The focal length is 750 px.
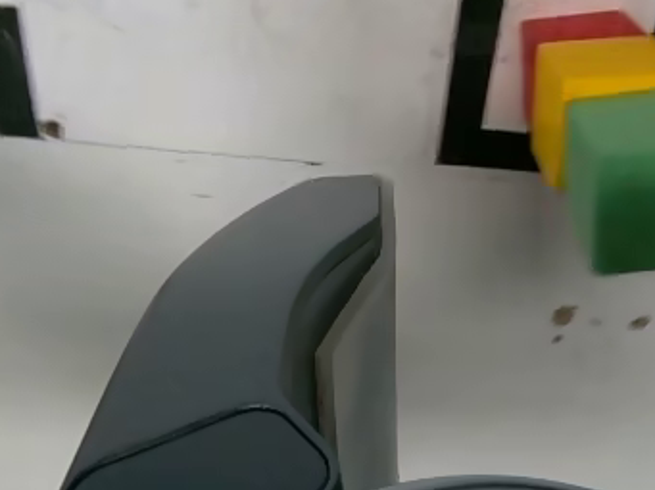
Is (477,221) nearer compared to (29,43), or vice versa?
(29,43)

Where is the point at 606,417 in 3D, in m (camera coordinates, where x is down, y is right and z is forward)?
(0.095, 0.153, 0.400)

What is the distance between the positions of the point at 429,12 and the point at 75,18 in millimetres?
138

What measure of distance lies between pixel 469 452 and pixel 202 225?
199 millimetres

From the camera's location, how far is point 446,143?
323mm

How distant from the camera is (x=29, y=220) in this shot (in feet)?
1.146

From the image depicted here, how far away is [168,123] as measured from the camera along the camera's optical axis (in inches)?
12.70

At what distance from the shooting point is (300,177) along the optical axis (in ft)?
1.092

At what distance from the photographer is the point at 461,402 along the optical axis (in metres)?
0.398

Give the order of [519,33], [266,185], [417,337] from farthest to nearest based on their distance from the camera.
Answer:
[417,337]
[266,185]
[519,33]

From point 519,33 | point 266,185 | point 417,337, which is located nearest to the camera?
point 519,33

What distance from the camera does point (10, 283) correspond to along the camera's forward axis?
1.205 ft

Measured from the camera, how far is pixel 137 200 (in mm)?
342

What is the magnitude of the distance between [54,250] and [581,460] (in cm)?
30.4

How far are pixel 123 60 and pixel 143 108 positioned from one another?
0.068 ft

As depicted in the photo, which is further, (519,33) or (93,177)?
(93,177)

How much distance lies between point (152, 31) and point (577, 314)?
235mm

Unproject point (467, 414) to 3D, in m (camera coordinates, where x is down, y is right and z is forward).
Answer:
(0.092, 0.077, 0.403)

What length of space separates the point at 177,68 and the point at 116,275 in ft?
0.357

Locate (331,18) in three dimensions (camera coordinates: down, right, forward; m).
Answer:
(-0.088, 0.002, 0.297)

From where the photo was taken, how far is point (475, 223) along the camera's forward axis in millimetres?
343

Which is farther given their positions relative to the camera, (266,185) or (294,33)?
(266,185)

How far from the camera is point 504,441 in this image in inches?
16.22
